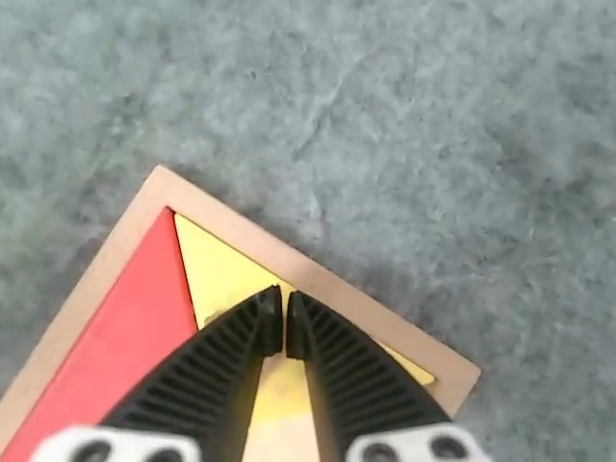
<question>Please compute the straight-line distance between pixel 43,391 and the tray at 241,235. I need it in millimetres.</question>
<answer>The distance is about 75 mm.</answer>
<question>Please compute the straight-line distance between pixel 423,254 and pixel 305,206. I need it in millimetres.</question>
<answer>The distance is about 43 mm.</answer>
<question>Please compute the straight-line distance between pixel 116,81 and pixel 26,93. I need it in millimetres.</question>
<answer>The distance is about 29 mm.</answer>
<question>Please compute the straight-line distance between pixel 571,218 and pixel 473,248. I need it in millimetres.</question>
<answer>The distance is about 35 mm.</answer>
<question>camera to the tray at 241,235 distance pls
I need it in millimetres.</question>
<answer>The depth is 133 mm.</answer>
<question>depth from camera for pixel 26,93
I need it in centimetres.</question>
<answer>Its depth is about 13.9 cm.</answer>
